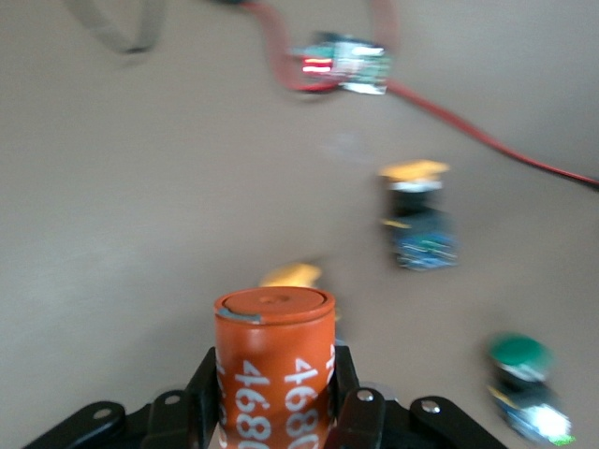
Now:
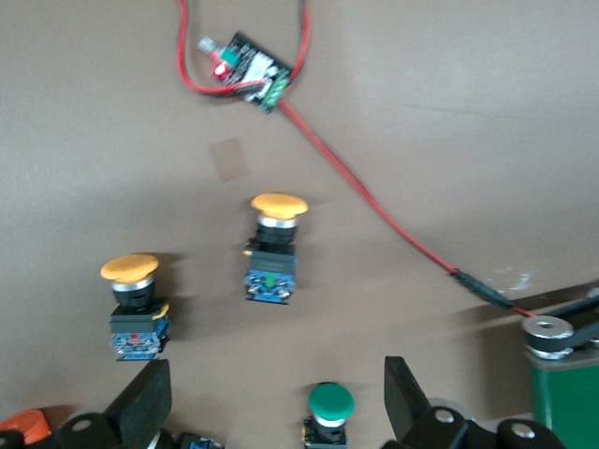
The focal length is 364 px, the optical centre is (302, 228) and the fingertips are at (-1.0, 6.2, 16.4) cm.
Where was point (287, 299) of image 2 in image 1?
[447, 258]
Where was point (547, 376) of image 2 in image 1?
out of view
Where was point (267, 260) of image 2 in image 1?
[416, 225]
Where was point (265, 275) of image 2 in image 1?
[419, 241]
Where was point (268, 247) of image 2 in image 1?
[411, 213]
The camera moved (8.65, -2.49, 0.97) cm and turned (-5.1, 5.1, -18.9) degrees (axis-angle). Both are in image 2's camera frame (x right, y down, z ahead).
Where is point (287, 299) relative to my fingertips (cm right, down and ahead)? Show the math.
In image 1: (447, 258)
Lens distortion: small
Corrected for the turn = (447, 258) rotated by (5.1, -5.1, 18.9) degrees = (399, 264)
Parallax in x = 399 - 287 = 112 px
Pixels from centre = 399 - 302 = 97 px
Depth = (focal length * move right - pixels from centre * move ahead) / parallax = (364 * 8.65 - 97 * 0.97) / 112 = (3148.6 - 94.09) / 112 = 3054.51 / 112 = 27.3 cm
Right of the camera = (x - centre x) * depth / focal length = (287 - 302) * 27.3 / 364 = -1.1 cm
Down from the camera = (y - centre y) * depth / focal length = (299 - 228) * 27.3 / 364 = 5.3 cm
From the fingertips = (right, down, depth) - fingertips = (-1.1, 5.3, 27.3) - (-1.0, 6.2, 16.4) = (-0.1, -0.9, 10.9) cm
Between the fingers? no
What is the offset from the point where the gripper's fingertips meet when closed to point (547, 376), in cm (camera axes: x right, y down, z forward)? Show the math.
In image 1: out of view, so can't triangulate
Estimated depth: about 24.8 cm
Right of the camera: about 16.9 cm
Down from the camera: about 10.2 cm
From the fingertips = (right, down, depth) - fingertips = (16.9, 10.2, 24.8) - (-1.0, 6.2, 16.4) = (17.9, 4.0, 8.4) cm
Between the fingers? no
